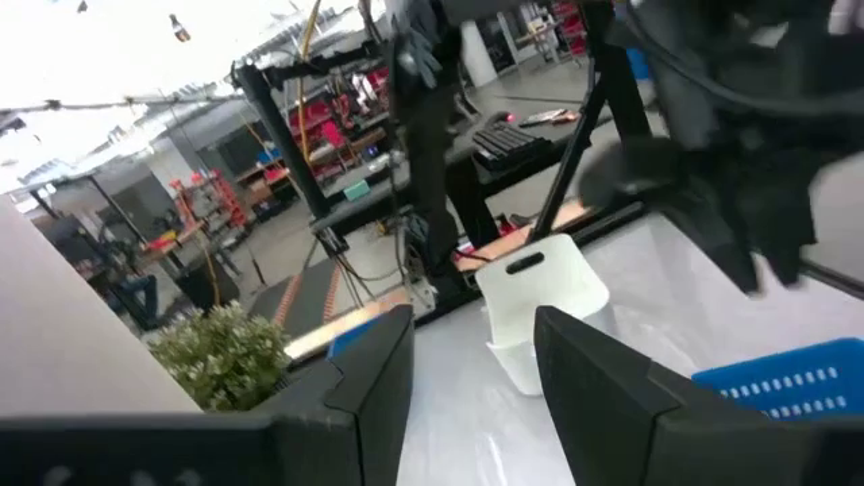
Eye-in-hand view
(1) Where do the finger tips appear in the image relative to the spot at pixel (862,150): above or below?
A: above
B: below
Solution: B
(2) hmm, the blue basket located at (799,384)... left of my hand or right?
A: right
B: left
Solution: A
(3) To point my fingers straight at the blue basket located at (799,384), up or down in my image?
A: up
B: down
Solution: B
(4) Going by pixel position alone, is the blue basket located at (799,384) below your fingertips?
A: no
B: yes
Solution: B
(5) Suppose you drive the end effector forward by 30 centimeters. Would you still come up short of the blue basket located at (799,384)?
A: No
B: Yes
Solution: A
